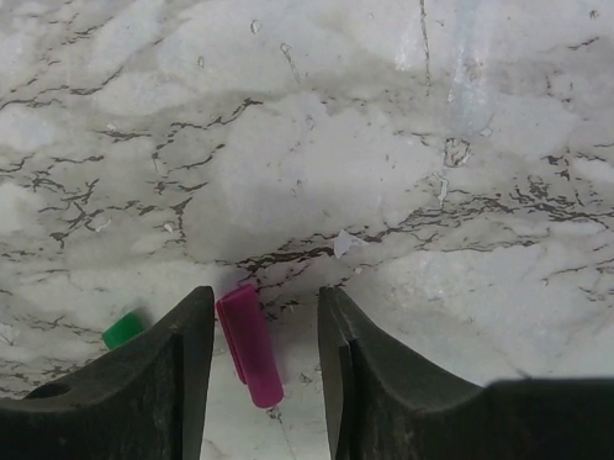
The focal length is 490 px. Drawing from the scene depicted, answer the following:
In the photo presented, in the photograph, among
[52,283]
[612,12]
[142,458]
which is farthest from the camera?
[52,283]

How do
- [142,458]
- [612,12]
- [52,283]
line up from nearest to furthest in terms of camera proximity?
1. [142,458]
2. [612,12]
3. [52,283]

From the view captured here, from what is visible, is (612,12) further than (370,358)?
Yes

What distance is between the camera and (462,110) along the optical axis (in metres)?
0.143

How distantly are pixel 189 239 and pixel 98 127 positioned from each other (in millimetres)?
44

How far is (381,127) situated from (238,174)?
4.5cm

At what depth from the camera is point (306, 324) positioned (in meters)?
0.162

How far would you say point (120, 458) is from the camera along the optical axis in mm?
61

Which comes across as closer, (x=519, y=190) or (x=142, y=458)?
(x=142, y=458)

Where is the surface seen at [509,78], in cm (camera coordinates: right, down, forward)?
(5.8, -4.3, 14.1)

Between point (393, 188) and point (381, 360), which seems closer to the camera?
point (381, 360)

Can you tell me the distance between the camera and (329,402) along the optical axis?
0.117 metres

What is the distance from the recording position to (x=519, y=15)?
137mm

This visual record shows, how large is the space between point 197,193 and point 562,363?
0.438 feet

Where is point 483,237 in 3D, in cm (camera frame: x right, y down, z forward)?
(5.5, 0.2, 15.3)

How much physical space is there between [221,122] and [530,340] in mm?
123

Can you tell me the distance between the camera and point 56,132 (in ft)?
0.477

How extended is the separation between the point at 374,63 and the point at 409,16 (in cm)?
1.6

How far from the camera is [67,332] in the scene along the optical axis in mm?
164

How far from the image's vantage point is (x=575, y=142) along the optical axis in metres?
0.146

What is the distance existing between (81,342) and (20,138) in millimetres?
71

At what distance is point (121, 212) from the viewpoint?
0.152 m

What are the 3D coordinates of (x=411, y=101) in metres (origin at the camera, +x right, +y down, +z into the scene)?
(0.030, -0.037, 0.143)
